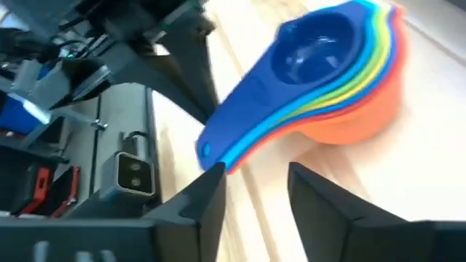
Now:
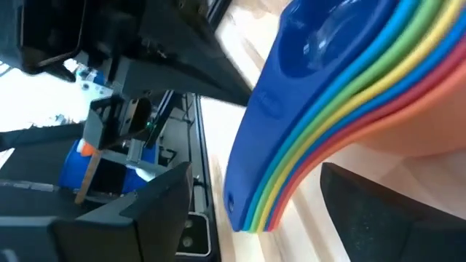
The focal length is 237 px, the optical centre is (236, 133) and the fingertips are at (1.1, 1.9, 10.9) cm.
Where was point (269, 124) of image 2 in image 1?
[256, 106]
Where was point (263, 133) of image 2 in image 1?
[250, 110]
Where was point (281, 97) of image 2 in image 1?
[269, 90]
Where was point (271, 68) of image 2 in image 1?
[263, 65]
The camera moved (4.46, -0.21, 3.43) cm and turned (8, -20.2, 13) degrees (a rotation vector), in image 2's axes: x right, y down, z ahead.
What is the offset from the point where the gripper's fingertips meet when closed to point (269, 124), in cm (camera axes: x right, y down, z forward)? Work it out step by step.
Match in image 1: (256, 106)
Lens distortion: small
With the camera's turn undone = (256, 106) rotated by (-8, 20.2, -13) degrees = (342, 124)
Disparity in x = 342 - 269 = 73 px
Pixels from centre = 342 - 236 = 106 px
Depth = (focal length * move right - pixels from centre * move ahead) / disparity = (237 * 4.46 - 106 * 3.43) / 73 = (1057.02 - 363.58) / 73 = 693.44 / 73 = 9.5 cm
Right of the camera = (x - centre x) * depth / focal length = (269 - 236) * 9.5 / 237 = 1.3 cm
Down from the camera = (y - centre y) * depth / focal length = (124 - 133) * 9.5 / 237 = -0.4 cm
Offset = (right, down, depth) - fingertips = (1.3, -0.4, 9.5) - (1.1, 1.9, 10.9) = (0.2, -2.3, -1.4) cm
Between the fingers? no
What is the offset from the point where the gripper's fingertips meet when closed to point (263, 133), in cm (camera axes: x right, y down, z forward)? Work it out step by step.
Match in image 1: (250, 110)
Lens distortion: small
With the camera's turn undone = (250, 110) rotated by (-8, 20.2, -13) degrees = (336, 130)
Disparity in x = 336 - 263 = 73 px
Pixels from centre = 336 - 236 = 100 px
Depth = (focal length * move right - pixels from centre * move ahead) / disparity = (237 * 4.46 - 100 * 3.43) / 73 = (1057.02 - 343) / 73 = 714.02 / 73 = 9.8 cm
Right of the camera = (x - centre x) * depth / focal length = (263 - 236) * 9.8 / 237 = 1.1 cm
Down from the camera = (y - centre y) * depth / focal length = (133 - 133) * 9.8 / 237 = 0.0 cm
Offset = (right, down, depth) - fingertips = (1.1, 0.0, 9.8) - (1.1, 1.9, 10.9) = (0.0, -1.9, -1.1) cm
Between the fingers? no
